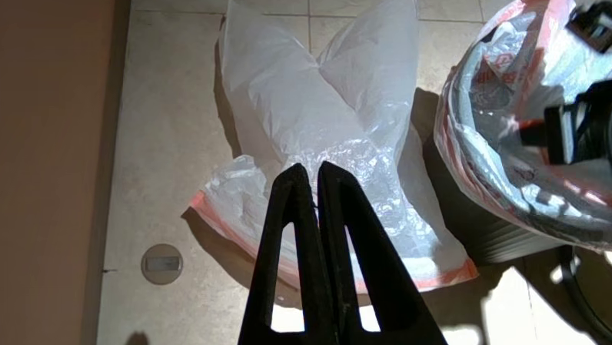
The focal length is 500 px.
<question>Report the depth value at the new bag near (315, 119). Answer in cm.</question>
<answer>66.4 centimeters</answer>
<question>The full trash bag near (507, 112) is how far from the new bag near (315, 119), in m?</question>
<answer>0.233 meters</answer>
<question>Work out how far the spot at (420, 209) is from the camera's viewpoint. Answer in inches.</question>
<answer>25.9 inches</answer>
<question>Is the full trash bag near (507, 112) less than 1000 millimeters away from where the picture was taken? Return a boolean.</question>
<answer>true</answer>
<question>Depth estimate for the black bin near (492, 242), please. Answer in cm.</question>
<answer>66.3 centimeters</answer>
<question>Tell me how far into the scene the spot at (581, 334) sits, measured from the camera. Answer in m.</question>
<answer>0.734 meters</answer>
